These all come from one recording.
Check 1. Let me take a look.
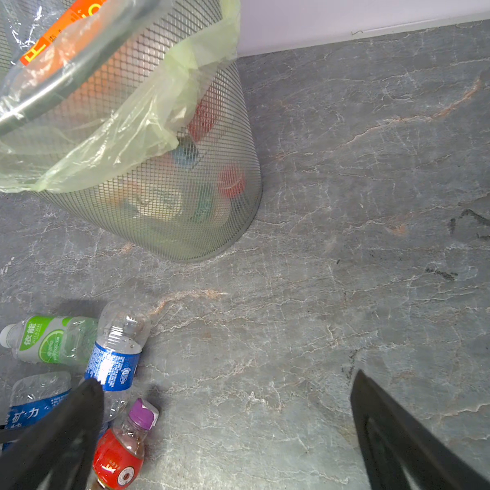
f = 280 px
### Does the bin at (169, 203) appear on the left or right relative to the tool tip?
left

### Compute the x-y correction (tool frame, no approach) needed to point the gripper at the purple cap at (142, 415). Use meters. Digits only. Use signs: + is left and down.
[0.094, 0.225]

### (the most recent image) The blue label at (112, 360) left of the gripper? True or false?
True

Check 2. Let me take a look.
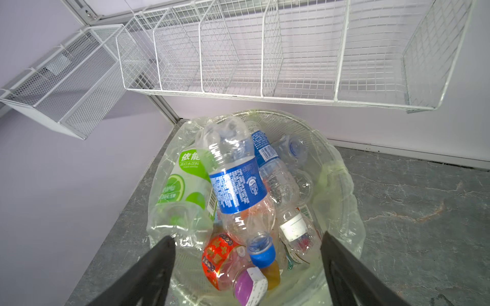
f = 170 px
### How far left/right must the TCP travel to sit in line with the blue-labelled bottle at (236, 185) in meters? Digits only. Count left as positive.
0.010

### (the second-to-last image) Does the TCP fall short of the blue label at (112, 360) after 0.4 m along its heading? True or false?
False

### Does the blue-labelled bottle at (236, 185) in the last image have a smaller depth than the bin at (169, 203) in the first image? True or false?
True

